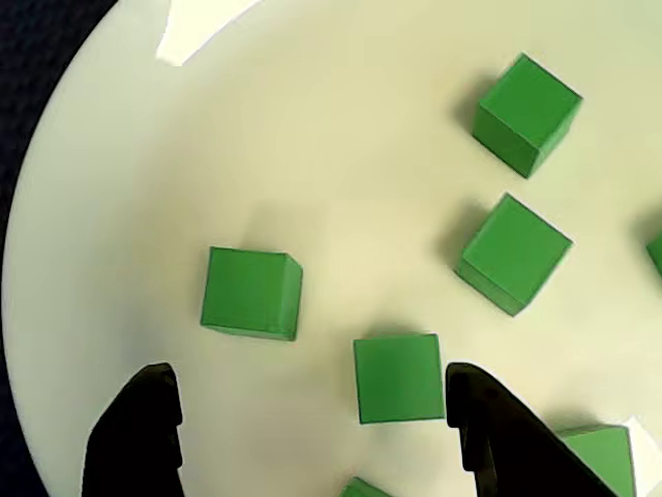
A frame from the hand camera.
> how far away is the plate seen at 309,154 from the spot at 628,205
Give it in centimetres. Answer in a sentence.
From the spot at 628,205 to the plate seen at 309,154 it is 11.4 centimetres.
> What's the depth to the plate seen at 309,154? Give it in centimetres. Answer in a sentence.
The range from the camera to the plate seen at 309,154 is 19.4 centimetres.
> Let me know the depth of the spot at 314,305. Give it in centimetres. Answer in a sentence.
From the lens, the spot at 314,305 is about 18.0 centimetres away.
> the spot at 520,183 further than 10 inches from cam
nope
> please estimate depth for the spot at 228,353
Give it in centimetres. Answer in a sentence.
The camera sees the spot at 228,353 at a depth of 17.7 centimetres.
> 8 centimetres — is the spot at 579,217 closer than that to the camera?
nope
